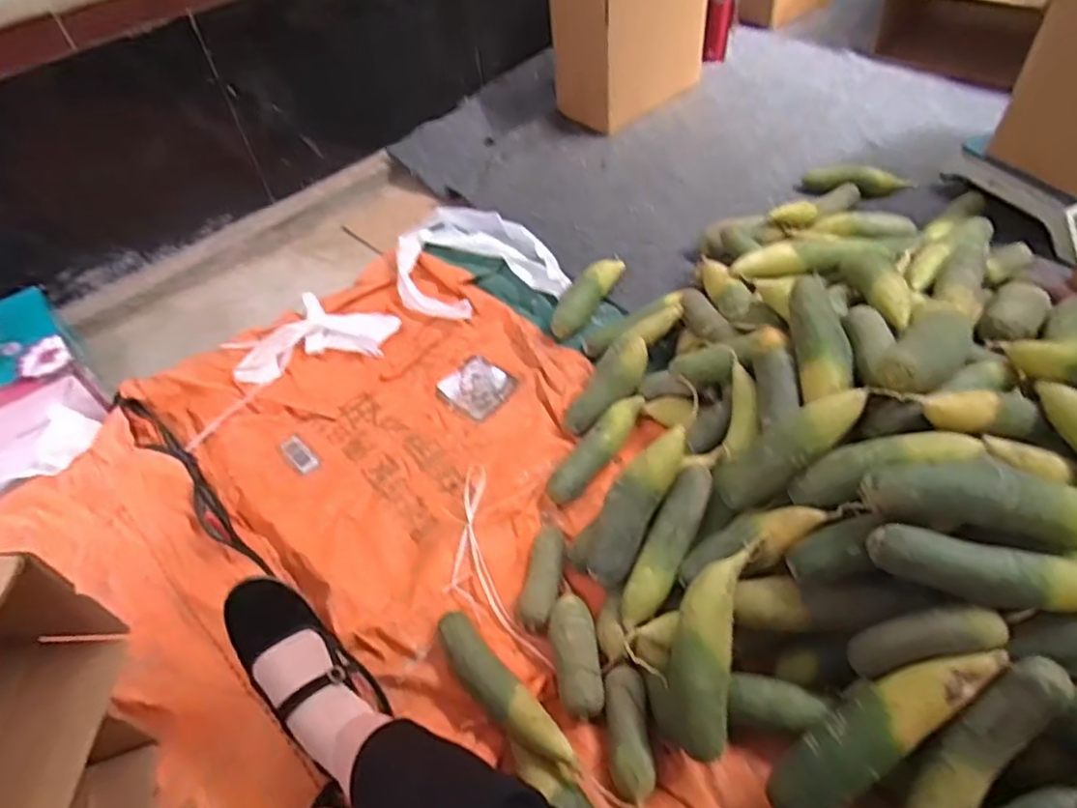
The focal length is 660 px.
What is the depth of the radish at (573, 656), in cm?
79.3
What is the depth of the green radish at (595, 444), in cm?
99.6
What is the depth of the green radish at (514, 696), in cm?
77.2
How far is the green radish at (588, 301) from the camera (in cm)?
122.9
